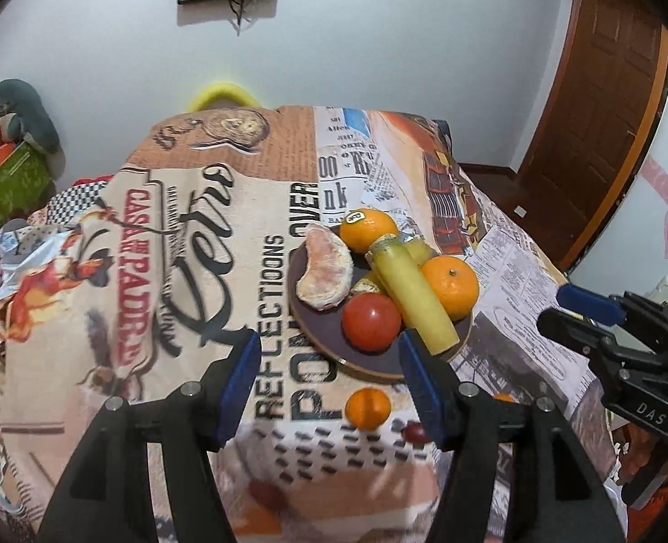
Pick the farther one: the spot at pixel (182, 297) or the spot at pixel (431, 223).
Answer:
the spot at pixel (431, 223)
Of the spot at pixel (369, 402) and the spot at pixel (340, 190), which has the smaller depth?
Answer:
the spot at pixel (369, 402)
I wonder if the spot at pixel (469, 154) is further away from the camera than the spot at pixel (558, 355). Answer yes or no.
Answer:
yes
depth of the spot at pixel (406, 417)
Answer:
around 0.204 m
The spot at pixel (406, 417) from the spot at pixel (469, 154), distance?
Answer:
around 1.952 m
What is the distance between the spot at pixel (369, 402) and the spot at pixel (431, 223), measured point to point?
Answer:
around 0.275 m
